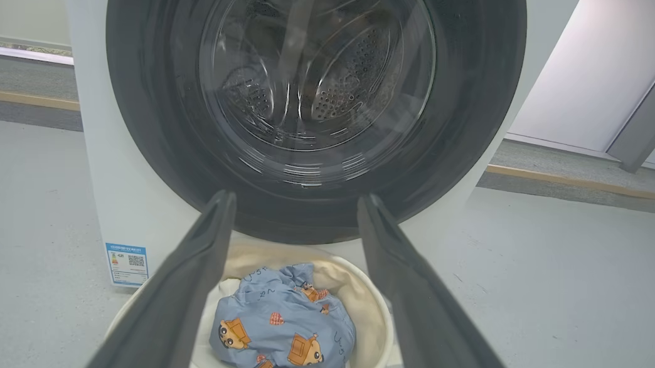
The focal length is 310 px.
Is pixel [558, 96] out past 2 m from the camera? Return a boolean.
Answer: false
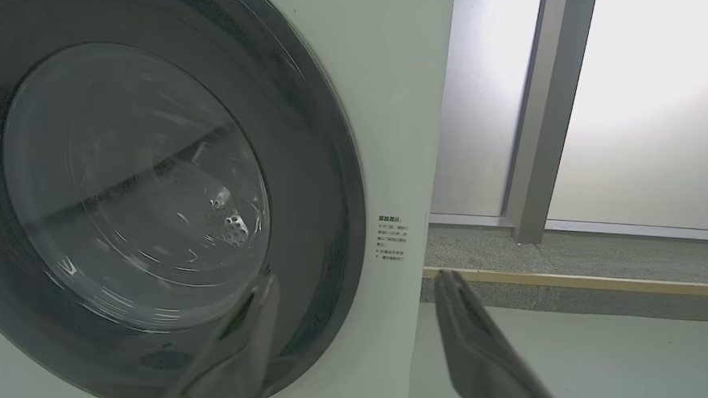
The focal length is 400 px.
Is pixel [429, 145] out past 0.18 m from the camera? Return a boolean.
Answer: true
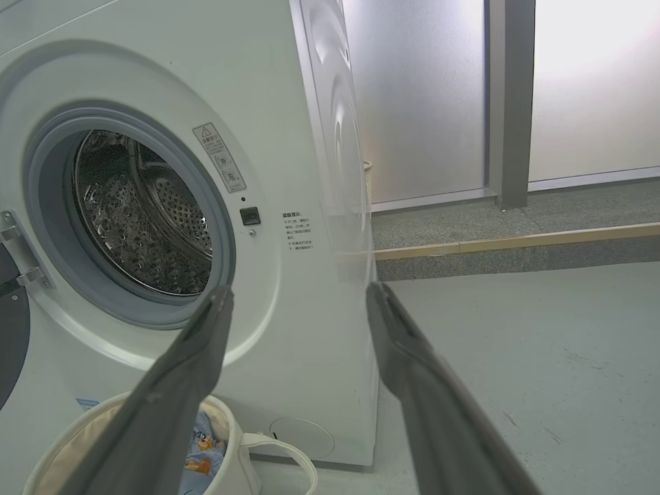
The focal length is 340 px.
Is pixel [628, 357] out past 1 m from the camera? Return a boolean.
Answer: false
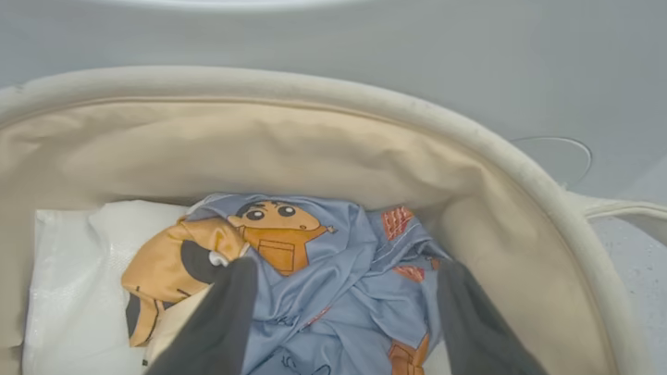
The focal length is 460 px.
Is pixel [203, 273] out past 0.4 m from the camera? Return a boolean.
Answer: false
